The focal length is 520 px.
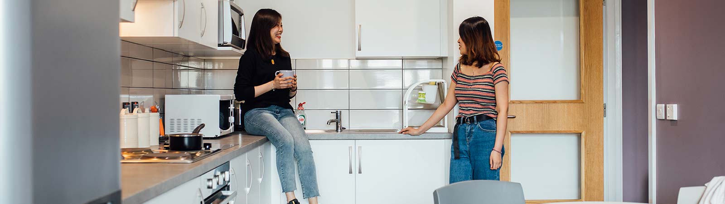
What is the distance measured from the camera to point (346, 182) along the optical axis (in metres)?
3.06

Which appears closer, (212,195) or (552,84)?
(212,195)

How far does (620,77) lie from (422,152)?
1.36m

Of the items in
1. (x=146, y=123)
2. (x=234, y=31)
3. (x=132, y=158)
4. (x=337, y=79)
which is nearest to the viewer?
(x=132, y=158)

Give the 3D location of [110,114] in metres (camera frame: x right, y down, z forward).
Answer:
(-0.40, 0.02, 0.82)

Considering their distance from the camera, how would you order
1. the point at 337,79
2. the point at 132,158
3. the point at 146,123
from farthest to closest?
the point at 337,79 → the point at 146,123 → the point at 132,158

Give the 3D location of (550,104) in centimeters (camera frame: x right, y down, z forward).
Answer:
(114, 2, 318)

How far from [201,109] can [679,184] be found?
2.35m

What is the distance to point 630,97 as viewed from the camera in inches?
131

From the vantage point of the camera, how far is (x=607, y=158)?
3270 mm

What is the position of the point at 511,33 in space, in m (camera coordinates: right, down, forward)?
(0.94, -0.43, 3.29)

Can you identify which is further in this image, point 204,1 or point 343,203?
point 343,203

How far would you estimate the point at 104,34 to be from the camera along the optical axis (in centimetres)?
80

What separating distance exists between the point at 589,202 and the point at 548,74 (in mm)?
1875

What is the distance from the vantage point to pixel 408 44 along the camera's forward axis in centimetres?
324

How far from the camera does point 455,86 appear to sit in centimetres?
270

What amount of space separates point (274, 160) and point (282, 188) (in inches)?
7.8

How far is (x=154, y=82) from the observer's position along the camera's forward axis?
2686 mm

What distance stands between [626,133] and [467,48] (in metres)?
1.50

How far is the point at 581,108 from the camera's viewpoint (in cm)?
317

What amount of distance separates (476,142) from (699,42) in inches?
41.7

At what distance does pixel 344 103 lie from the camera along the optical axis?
3520 mm

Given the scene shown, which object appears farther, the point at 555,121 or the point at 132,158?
the point at 555,121
